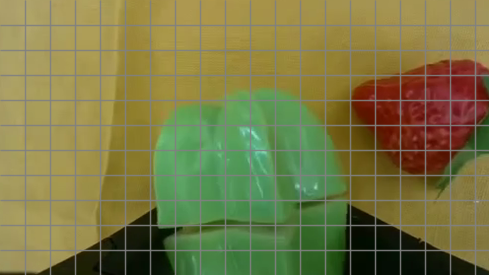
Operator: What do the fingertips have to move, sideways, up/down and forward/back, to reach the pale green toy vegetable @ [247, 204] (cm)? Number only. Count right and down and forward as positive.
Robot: -0.5, -2.0, -3.0
